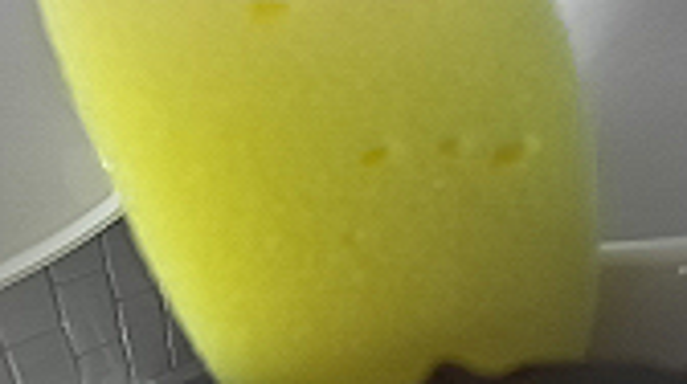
**Question:** Tell me how far into the scene pixel x=22, y=128 sits, measured from the camera.
**Answer:** 11 inches

**Question:** What's the spatial distance between pixel x=47, y=214 and pixel x=63, y=161?
**Answer:** 2 inches

**Question:** What's the distance to pixel x=38, y=145 from the camera position?
**Answer:** 11 inches

**Question:** From where this photo was taken, how far away is pixel x=63, y=161?
**Answer:** 11 inches

